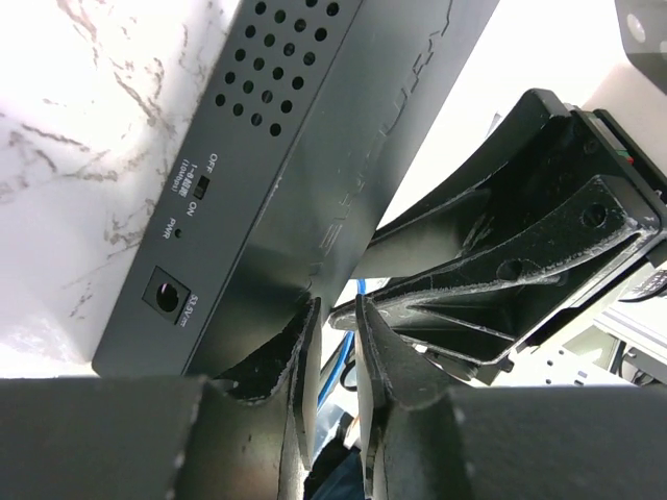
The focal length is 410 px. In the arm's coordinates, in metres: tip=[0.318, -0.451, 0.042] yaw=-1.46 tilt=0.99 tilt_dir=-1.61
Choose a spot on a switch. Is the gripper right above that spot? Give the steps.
Switch: pixel (313, 156)
Where the gripper would land: (322, 295)
Gap right in the image: about 0.001 m
Gap up in the image: about 0.069 m
Image right, in the arm's axes = (cos(yaw), sin(yaw)) = (cos(-1.46), sin(-1.46)) = (0.111, -0.994)
Image up, in the arm's axes = (-sin(yaw), cos(yaw)) = (0.994, 0.111)
Move = gap right * image right + gap up * image up = 0.001 * (0.111, -0.994) + 0.069 * (0.994, 0.111) = (0.069, 0.007) m
Goal = tip + move = (0.318, -0.451) + (0.069, 0.007) = (0.387, -0.444) m
Length of the move = sqrt(0.069^2 + 0.007^2) = 0.069 m
Lined up (within 0.02 m)? 0.069 >= 0.02, so no
